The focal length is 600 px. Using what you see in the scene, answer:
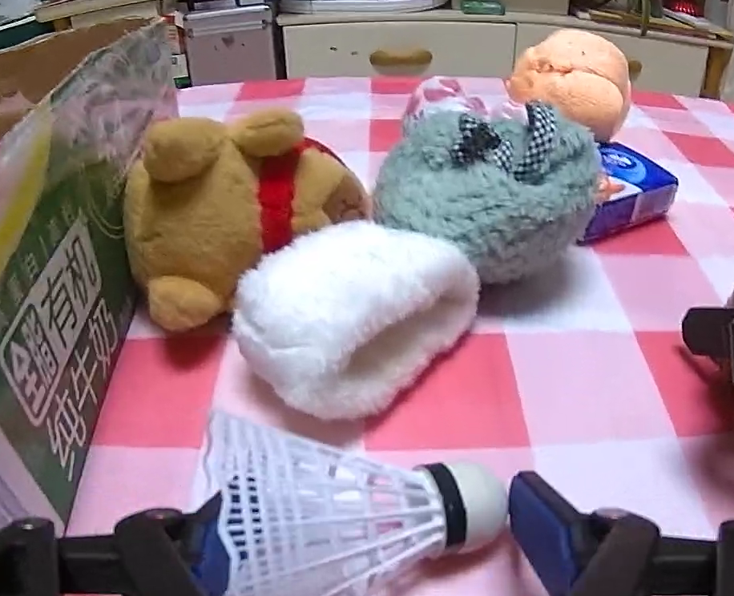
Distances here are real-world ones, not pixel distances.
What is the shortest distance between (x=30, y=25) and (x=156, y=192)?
4.415ft

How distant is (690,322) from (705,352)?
12mm

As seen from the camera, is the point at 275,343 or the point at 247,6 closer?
the point at 275,343

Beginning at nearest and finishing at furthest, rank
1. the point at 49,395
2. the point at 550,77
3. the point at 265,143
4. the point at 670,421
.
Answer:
1. the point at 49,395
2. the point at 670,421
3. the point at 265,143
4. the point at 550,77

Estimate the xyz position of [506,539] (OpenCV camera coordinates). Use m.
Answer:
(0.037, 0.064, 0.147)

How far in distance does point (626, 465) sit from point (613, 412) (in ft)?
0.068

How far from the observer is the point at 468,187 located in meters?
0.206

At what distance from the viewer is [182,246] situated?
19.4cm

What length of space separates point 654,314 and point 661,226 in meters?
0.072

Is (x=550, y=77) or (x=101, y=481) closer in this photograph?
(x=101, y=481)

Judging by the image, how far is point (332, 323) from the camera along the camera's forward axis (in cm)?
16.2

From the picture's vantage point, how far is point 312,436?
0.178 m

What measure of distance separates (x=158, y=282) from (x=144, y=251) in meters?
0.012

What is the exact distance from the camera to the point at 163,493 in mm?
162

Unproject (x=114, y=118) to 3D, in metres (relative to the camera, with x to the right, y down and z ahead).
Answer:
(-0.092, -0.067, 0.198)

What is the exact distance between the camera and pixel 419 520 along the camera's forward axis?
0.125 meters

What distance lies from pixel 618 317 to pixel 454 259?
0.075 metres

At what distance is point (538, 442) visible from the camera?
17.3 centimetres

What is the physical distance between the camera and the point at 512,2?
3.836ft

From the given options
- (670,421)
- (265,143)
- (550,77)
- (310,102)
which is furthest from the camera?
(310,102)

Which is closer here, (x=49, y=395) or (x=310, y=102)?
(x=49, y=395)

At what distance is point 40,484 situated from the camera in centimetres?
13.9

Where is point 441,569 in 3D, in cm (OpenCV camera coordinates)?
(1.9, 6.9, 14.1)
